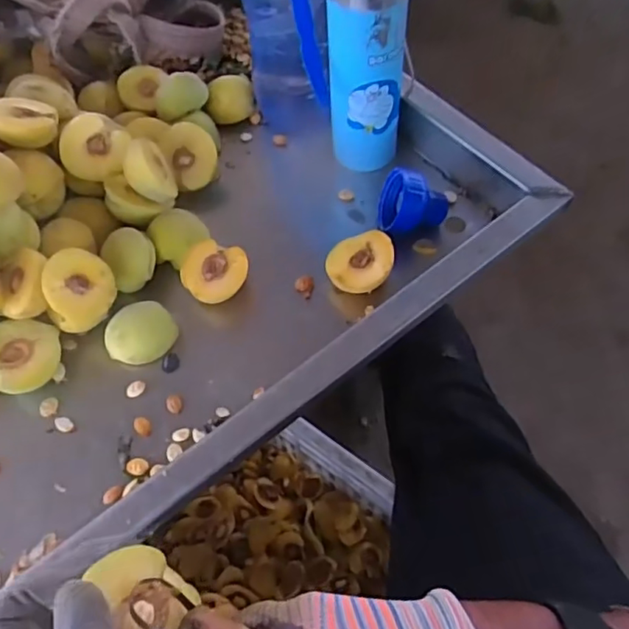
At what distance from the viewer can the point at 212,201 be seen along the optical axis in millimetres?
630

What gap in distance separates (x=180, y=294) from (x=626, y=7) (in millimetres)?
1446

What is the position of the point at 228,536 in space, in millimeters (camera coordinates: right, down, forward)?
(-94, 243, 629)

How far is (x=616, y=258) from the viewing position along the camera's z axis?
1.109 m

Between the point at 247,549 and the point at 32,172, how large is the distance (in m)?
0.435

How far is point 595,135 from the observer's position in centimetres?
120.6

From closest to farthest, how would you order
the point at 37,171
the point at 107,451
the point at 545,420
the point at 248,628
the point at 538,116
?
the point at 248,628, the point at 107,451, the point at 37,171, the point at 545,420, the point at 538,116

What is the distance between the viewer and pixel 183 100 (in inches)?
24.33

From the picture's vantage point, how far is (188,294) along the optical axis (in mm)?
526

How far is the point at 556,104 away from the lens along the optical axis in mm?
1234

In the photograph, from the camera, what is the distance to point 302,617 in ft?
0.893

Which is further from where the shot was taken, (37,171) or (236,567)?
(236,567)

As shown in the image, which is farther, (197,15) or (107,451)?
(197,15)

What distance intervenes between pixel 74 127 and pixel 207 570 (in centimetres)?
46.1

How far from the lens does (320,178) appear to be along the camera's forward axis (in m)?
0.606

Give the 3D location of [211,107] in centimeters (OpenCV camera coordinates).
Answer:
(-11.3, -22.9, 63.3)

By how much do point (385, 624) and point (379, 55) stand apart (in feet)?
1.373

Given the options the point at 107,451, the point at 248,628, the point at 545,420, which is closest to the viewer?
the point at 248,628

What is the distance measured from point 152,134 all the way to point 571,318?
0.687 metres

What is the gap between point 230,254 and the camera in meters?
0.526

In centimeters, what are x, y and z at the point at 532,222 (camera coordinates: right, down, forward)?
(18.7, -7.9, 49.2)

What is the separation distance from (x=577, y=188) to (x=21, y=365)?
1092 millimetres

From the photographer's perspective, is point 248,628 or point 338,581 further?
point 338,581
